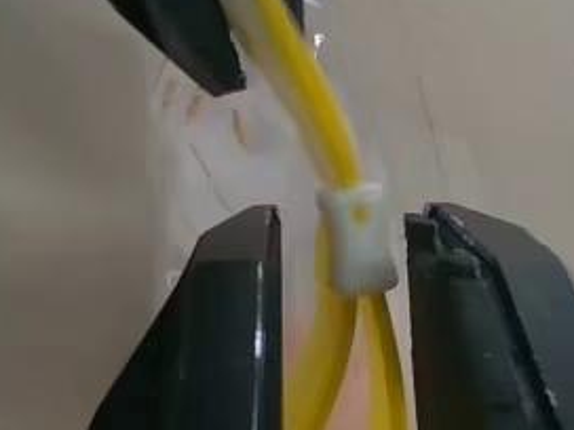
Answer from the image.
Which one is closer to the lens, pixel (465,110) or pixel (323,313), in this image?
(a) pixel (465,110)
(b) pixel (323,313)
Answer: b
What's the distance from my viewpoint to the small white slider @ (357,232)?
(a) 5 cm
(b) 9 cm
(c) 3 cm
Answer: b
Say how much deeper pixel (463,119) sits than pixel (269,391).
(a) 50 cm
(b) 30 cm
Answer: b
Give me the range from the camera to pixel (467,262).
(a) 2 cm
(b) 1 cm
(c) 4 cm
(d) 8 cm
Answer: d
